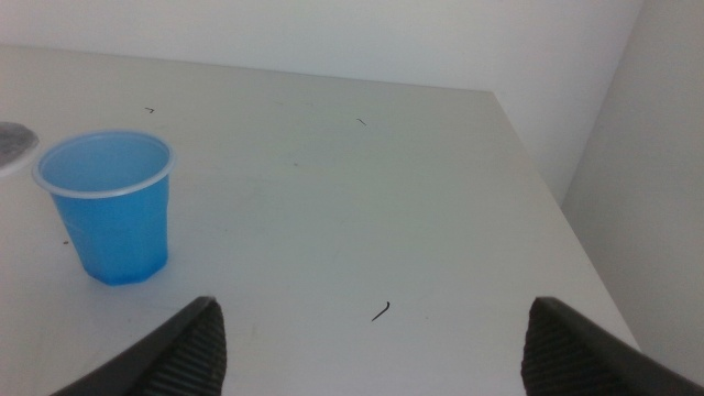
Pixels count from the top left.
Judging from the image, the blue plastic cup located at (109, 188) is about 9.2 centimetres long.
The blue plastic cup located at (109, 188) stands 7.3 centimetres high.
